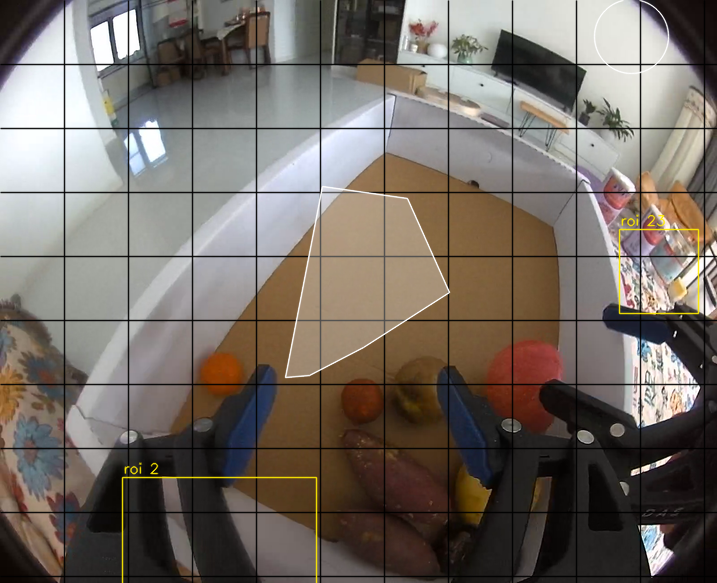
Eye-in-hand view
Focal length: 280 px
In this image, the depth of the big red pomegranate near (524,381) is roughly 138 mm.
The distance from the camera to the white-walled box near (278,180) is 181 mm.
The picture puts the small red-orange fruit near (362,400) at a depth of 172 mm.
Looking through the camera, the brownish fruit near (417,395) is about 158 mm away.
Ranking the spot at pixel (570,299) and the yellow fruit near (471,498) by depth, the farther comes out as the spot at pixel (570,299).
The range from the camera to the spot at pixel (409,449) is 175 mm.
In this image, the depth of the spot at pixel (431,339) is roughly 222 mm.
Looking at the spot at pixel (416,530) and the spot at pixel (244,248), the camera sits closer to the spot at pixel (416,530).
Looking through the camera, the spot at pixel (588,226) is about 225 mm away.
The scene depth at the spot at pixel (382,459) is 146 mm.
